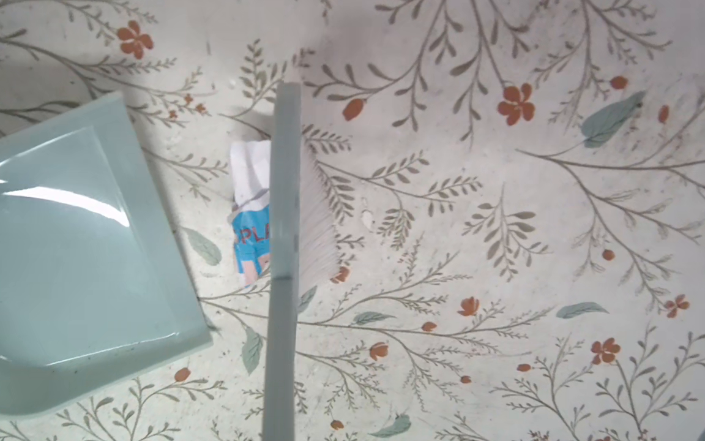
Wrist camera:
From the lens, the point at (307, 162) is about 20 centimetres away.
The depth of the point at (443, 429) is 28 centimetres.
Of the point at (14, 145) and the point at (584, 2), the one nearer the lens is the point at (14, 145).
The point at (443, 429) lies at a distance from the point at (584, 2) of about 23 centimetres.
